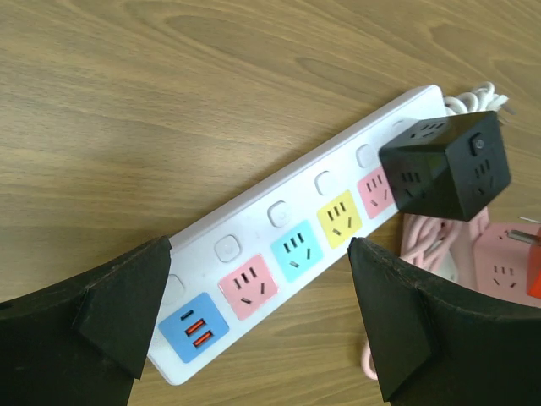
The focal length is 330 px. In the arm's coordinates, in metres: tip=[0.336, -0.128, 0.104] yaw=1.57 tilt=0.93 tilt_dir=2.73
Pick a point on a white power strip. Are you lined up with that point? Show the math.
White power strip: at (252, 253)
Where the gripper would land, going straight down: (218, 229)
Gap right in the picture ≈ 0.023 m
Gap up in the picture ≈ -0.017 m
Picture right, in the arm's axes = (cos(yaw), sin(yaw)) = (cos(1.57), sin(1.57)) = (0.001, 1.000)
Picture up, in the arm's axes = (-sin(yaw), cos(yaw)) = (-1.000, 0.001)
Move = gap right * picture right + gap up * picture up = 0.023 * (0.001, 1.000) + (-0.017) * (-1.000, 0.001) = (0.017, 0.023) m
Target = tip + move = (0.336, -0.128) + (0.017, 0.023) = (0.353, -0.105) m
Length of the move = sqrt(0.017^2 + 0.023^2) = 0.029 m
Lined up (within 0.02 m)? 0.029 >= 0.02, so no
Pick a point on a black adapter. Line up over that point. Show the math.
Black adapter: at (445, 167)
Where the gripper would land, going straight down: (218, 229)
Gap right in the picture ≈ 0.133 m
Gap up in the picture ≈ 0.038 m
Picture right, in the arm's axes = (cos(yaw), sin(yaw)) = (cos(1.57), sin(1.57)) = (0.001, 1.000)
Picture up, in the arm's axes = (-sin(yaw), cos(yaw)) = (-1.000, 0.001)
Move = gap right * picture right + gap up * picture up = 0.133 * (0.001, 1.000) + 0.038 * (-1.000, 0.001) = (-0.038, 0.133) m
Target = tip + move = (0.336, -0.128) + (-0.038, 0.133) = (0.298, 0.005) m
Length of the move = sqrt((-0.038)^2 + 0.133^2) = 0.138 m
Lined up before the move (within 0.02 m)? 0.138 >= 0.02, so no
